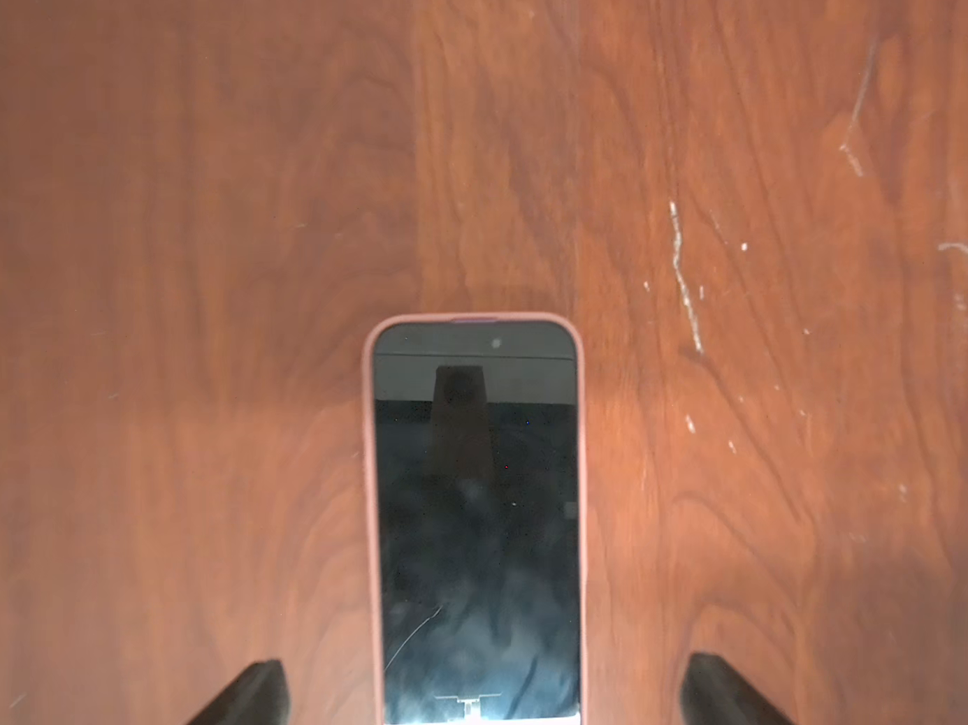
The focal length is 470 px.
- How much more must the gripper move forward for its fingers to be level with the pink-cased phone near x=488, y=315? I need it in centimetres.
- 9.8 cm
